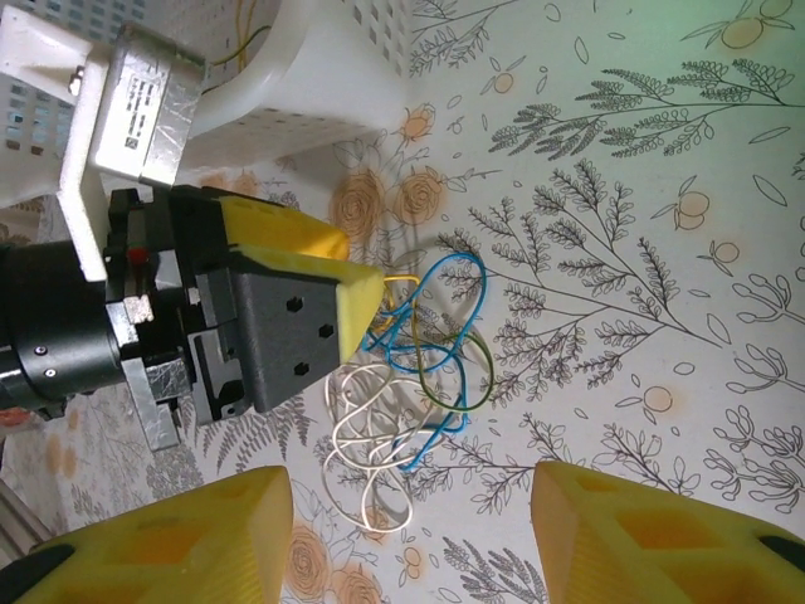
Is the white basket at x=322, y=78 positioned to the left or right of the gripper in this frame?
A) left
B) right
A
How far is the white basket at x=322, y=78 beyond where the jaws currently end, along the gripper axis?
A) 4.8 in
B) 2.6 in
A
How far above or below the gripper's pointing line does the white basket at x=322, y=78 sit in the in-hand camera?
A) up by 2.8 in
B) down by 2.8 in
A
